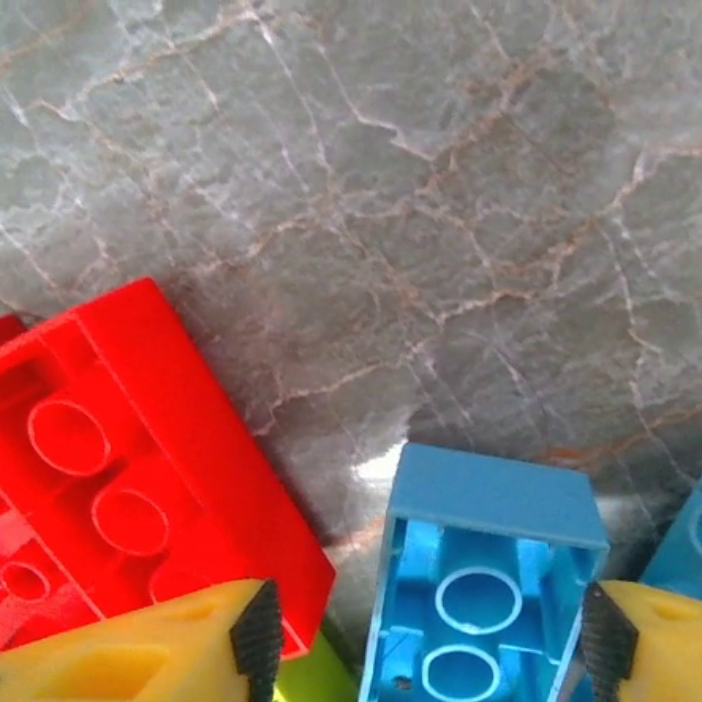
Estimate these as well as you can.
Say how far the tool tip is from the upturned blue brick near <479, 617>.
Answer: ~0.7 cm
